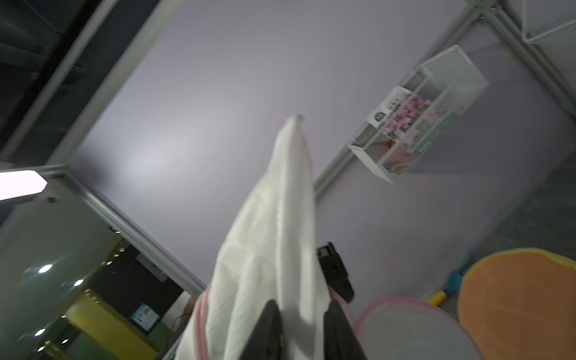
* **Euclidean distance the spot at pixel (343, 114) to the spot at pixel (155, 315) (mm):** 792
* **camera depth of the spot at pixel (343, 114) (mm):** 640
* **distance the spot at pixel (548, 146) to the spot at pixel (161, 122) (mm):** 1019
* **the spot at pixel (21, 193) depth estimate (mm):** 553
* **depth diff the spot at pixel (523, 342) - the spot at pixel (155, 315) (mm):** -473
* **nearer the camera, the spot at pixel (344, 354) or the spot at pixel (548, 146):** spot at pixel (344, 354)
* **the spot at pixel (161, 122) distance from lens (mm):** 664
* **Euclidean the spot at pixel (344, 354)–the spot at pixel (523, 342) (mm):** 409
